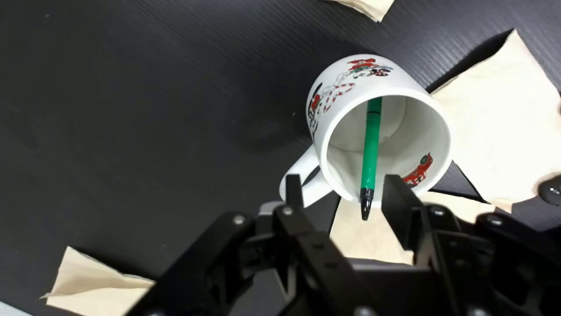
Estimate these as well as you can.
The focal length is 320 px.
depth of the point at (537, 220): 36cm.
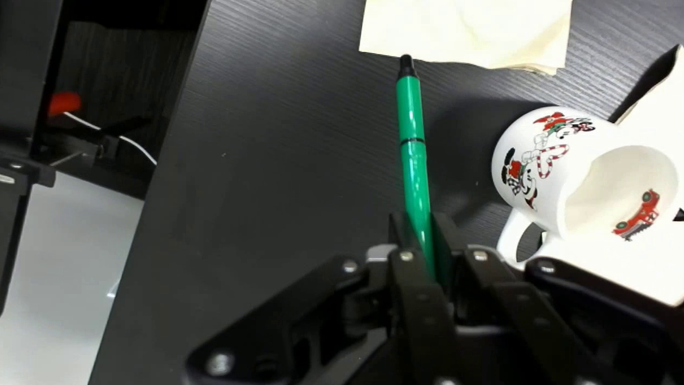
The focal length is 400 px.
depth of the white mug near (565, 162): 27cm.
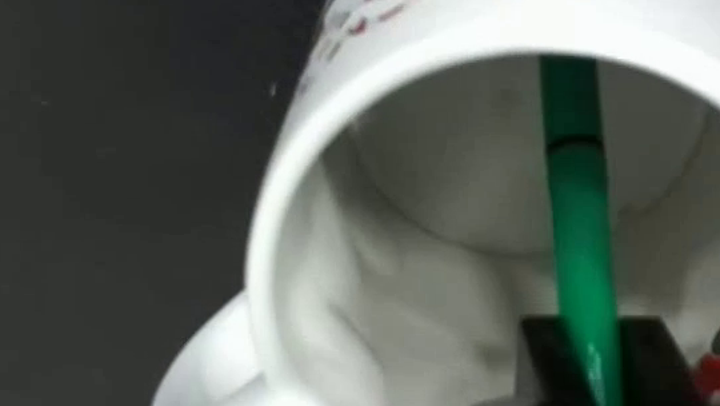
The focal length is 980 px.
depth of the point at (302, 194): 16cm.
